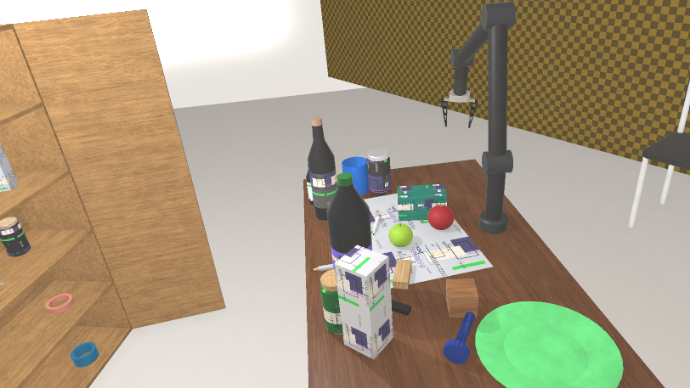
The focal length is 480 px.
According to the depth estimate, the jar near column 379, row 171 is 4.8 feet from the camera.
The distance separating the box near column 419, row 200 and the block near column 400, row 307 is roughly 1.3 feet.
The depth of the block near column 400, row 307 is 3.4 feet.
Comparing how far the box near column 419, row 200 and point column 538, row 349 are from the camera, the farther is the box near column 419, row 200.
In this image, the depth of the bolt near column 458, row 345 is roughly 2.9 feet.
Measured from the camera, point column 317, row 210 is 4.6 feet away.
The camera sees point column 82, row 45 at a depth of 5.7 feet.
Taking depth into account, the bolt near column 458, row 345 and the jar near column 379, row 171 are 2.3 feet apart.
